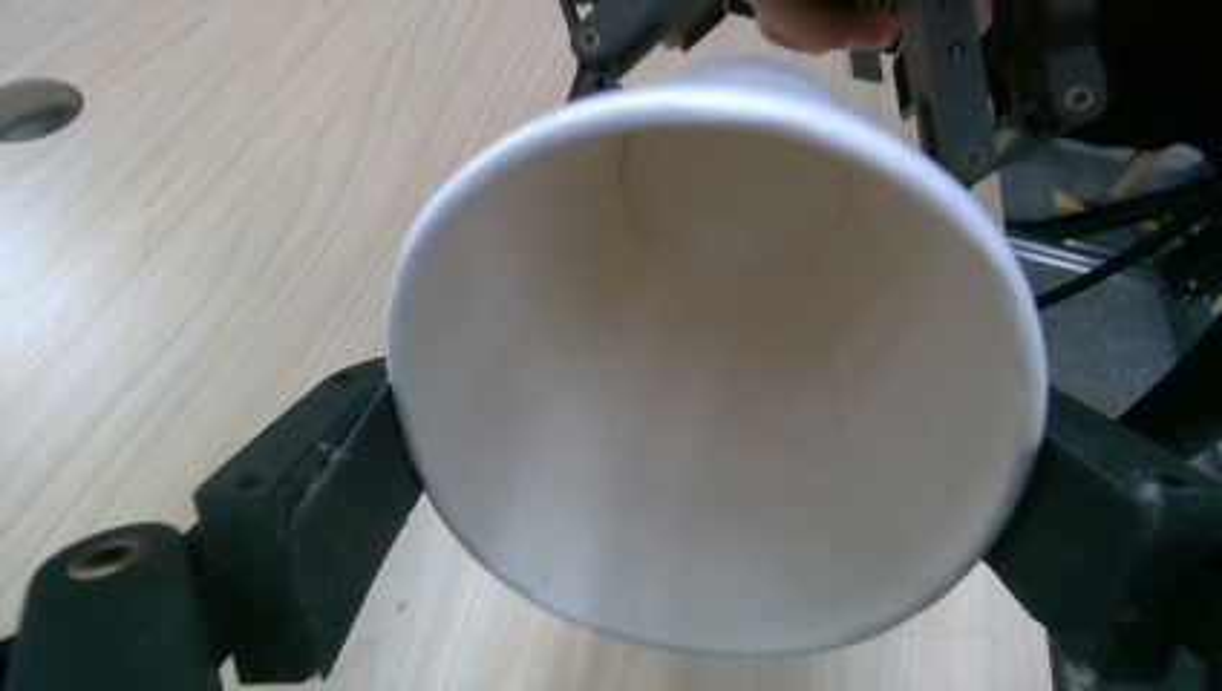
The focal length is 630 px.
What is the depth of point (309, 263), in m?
0.290
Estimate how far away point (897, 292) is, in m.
0.099
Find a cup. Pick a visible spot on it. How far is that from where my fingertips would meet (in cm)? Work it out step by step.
Where the fingertips would meet: pixel (664, 387), depth ~ 11.4 cm
Cup: pixel (721, 358), depth ~ 13.0 cm
Forward = object depth - fingertip depth = 13.0 - 11.4 = 1.6 cm
Right of the fingertips ~ 1.3 cm
Down from the fingertips ~ -0.5 cm
Total distance = sqrt(forward**2 + right**2 + down**2) = sqrt(1.6**2 + 1.3**2 + (-0.5)**2) = 2.1 cm
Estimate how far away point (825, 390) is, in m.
0.111
